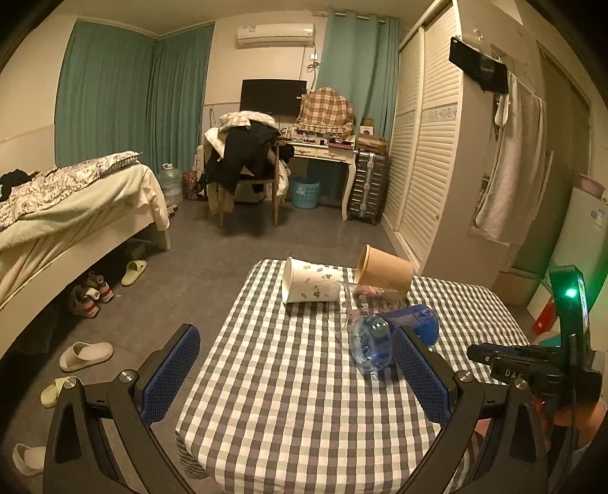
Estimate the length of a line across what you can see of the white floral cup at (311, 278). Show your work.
Physical size ≈ 5.6 cm
Edge pixels: (310, 301), (313, 264)
Size in pixels = √((313 - 310)² + (301 - 264)²) = 37 px
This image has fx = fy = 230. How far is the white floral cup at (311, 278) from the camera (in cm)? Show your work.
Depth = focal length × physical size / size in pixels = 230 × 5.6 / 37 = 34.8 cm
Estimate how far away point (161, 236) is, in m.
1.411
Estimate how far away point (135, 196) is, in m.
1.018
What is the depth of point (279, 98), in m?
2.109
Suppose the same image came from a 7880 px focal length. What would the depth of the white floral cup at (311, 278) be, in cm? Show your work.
Depth = focal length × physical size / size in pixels = 7880 × 5.6 / 37 = 1192.6 cm
